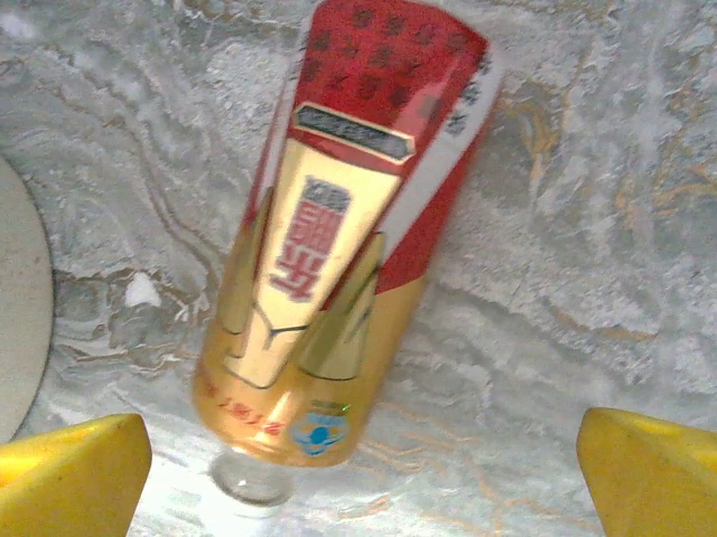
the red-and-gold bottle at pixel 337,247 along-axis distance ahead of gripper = 0.043 m
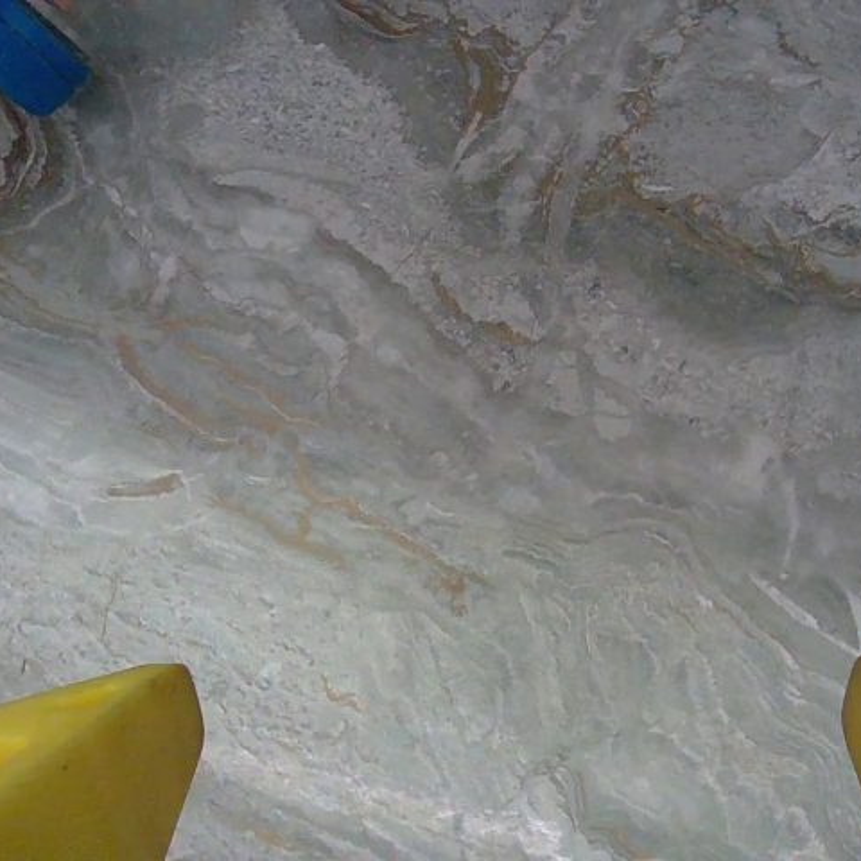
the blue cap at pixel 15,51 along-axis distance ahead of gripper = 0.156 m
